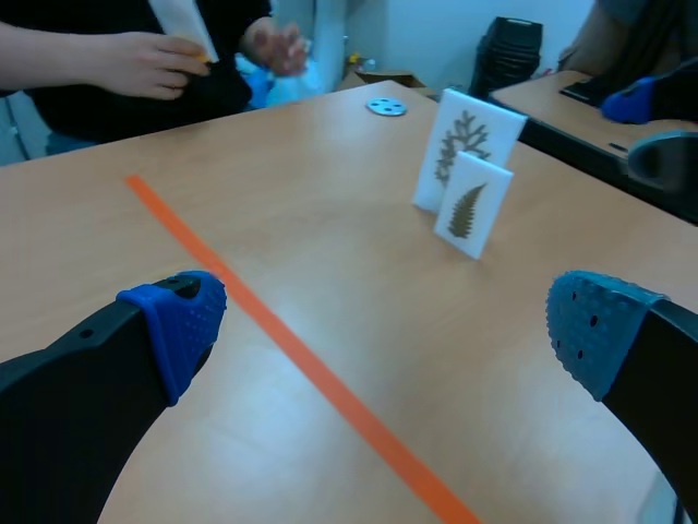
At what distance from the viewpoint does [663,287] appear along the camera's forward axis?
49.9 cm

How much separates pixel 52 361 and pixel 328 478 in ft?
0.870

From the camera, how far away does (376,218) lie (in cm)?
51.9

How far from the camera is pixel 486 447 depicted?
327 mm

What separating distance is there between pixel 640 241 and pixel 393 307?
37.9 cm

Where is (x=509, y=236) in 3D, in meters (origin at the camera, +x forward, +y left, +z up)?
(0.532, -0.195, 0.043)

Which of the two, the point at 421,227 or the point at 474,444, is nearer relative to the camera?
the point at 474,444

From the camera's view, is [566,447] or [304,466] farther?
[566,447]

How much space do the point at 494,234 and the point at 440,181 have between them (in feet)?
0.307

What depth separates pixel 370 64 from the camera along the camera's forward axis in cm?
254.6

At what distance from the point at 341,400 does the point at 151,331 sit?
10.66 inches

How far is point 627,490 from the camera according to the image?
31.6cm

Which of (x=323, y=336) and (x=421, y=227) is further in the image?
(x=421, y=227)

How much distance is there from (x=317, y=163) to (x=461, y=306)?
291 mm

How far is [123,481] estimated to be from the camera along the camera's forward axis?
276mm

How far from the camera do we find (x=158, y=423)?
1.005ft

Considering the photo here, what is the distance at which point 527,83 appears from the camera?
3.188ft

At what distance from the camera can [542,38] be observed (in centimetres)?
220.6

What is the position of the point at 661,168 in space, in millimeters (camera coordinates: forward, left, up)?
(219, -159, 53)

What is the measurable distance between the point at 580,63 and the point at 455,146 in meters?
0.796

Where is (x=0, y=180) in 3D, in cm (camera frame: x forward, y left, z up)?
(47.7, 39.5, 10.1)

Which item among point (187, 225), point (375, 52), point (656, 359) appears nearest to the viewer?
point (656, 359)

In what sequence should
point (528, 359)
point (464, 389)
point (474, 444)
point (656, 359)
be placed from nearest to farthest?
point (656, 359)
point (474, 444)
point (464, 389)
point (528, 359)
